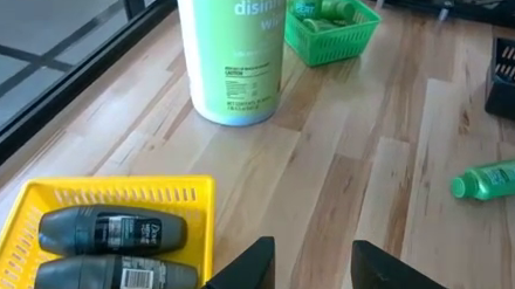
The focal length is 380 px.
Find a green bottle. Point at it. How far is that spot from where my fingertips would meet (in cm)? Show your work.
Where the fingertips would meet: pixel (314, 262), depth ≈ 11.0 cm
Green bottle: pixel (507, 177), depth ≈ 37.4 cm
Forward = object depth - fingertip depth = 37.4 - 11.0 = 26.4 cm
Right of the fingertips ≈ 21.6 cm
Down from the fingertips ≈ -3.8 cm
Total distance = √(forward² + right² + down²) = √(26.4² + 21.6² + (-3.8)²) = 34.3 cm
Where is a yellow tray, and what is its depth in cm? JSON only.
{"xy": [177, 194], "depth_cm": 32.2}
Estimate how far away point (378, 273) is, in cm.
8.2
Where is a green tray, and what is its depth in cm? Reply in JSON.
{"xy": [330, 46], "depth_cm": 50.8}
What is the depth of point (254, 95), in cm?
41.0
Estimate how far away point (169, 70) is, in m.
0.506
